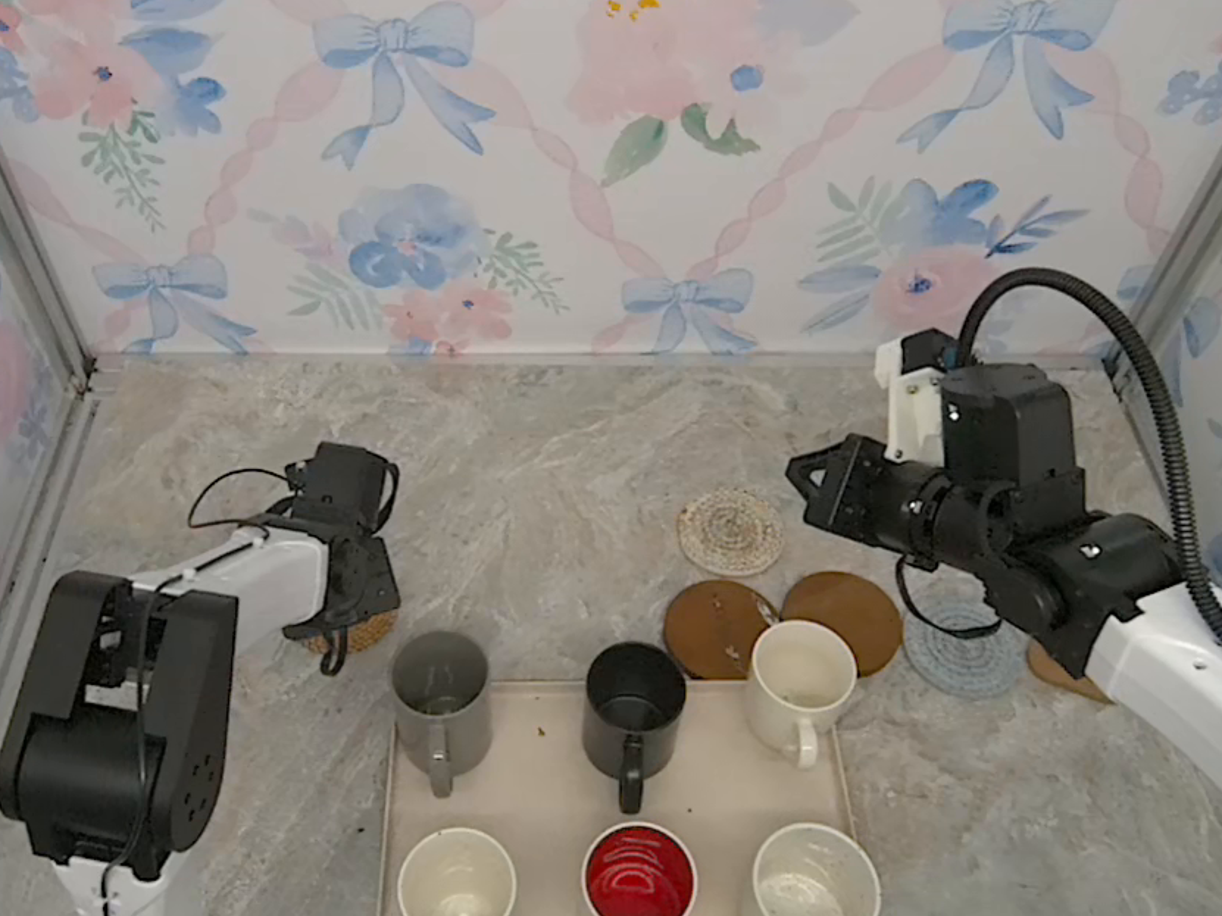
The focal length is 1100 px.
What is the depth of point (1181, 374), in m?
1.182
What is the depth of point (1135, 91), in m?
1.014
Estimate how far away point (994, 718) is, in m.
0.960
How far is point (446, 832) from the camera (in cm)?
78.5
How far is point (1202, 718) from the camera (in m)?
0.509
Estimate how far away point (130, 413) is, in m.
1.189
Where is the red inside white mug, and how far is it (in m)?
(640, 878), 0.854 m
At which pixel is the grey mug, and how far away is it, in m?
(440, 678), 0.883 m
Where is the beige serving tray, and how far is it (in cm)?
(725, 790), 91.8 cm
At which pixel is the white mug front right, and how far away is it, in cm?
(813, 890), 85.3 cm
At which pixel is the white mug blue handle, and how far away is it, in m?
(456, 890), 0.844 m
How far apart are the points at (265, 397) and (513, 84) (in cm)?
43.1
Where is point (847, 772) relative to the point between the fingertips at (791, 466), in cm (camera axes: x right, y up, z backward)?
7.2, -25.5, -11.0
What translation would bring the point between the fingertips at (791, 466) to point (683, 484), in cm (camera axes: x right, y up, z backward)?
-3.7, -1.5, -32.3
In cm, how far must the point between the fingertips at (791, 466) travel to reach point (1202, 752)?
34.7
